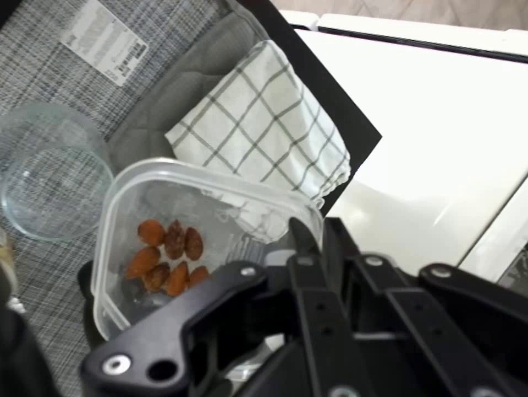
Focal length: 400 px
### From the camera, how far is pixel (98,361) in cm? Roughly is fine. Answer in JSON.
{"value_cm": 8}

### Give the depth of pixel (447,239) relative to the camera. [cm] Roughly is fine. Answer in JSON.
{"value_cm": 57}

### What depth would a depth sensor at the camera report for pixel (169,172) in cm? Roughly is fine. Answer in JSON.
{"value_cm": 18}

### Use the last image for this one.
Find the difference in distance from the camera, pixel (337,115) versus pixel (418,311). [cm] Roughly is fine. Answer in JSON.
{"value_cm": 40}

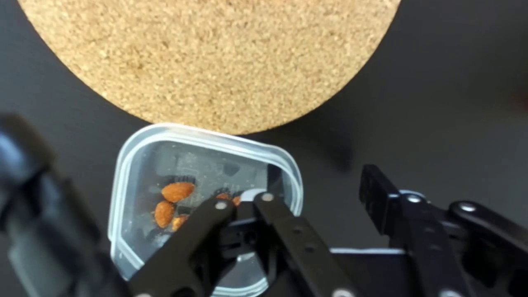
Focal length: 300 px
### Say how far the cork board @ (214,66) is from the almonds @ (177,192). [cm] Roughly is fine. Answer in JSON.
{"value_cm": 8}

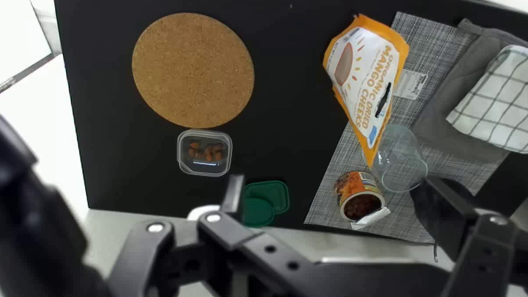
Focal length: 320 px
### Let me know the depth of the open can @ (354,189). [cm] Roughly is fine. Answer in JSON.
{"value_cm": 57}

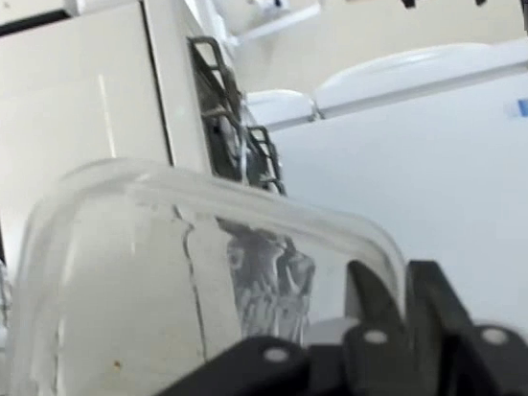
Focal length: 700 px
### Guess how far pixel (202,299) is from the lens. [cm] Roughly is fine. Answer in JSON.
{"value_cm": 20}

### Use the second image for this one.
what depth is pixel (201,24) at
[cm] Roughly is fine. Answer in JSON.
{"value_cm": 15}

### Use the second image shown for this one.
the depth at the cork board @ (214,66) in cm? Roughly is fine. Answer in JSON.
{"value_cm": 16}

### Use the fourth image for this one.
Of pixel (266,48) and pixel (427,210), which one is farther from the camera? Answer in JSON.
{"value": "pixel (266,48)"}

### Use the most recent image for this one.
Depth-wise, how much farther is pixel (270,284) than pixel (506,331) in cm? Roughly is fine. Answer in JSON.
{"value_cm": 7}

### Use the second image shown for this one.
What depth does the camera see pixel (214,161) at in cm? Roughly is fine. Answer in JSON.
{"value_cm": 18}

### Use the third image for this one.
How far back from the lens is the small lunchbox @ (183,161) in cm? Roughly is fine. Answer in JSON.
{"value_cm": 60}

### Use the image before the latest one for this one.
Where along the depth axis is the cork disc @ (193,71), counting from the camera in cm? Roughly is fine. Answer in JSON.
{"value_cm": 50}

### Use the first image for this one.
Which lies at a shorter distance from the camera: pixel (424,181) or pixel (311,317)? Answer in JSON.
{"value": "pixel (311,317)"}

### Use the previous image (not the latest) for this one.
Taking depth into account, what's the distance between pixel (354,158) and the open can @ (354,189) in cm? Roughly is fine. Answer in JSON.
{"value_cm": 6}

